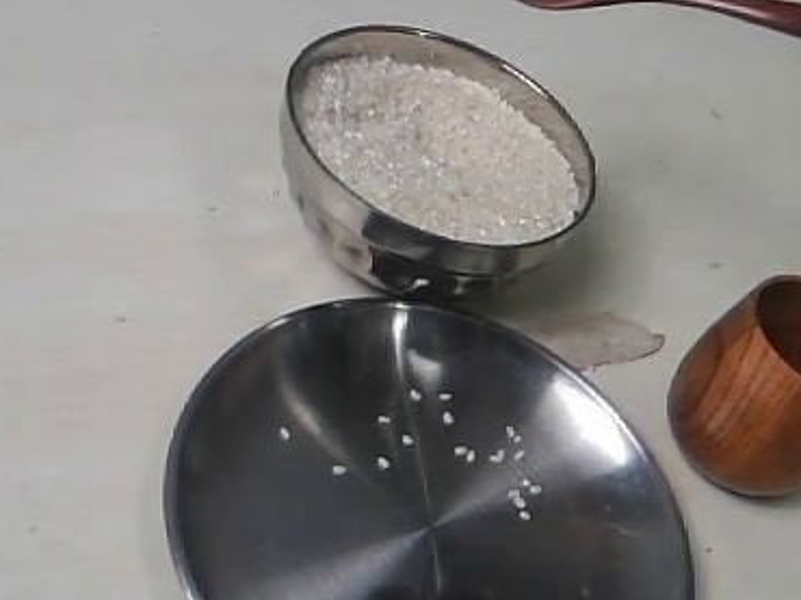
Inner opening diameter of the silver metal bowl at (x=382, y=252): 135 mm
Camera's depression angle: 43 degrees
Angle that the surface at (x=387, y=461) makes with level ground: 3 degrees
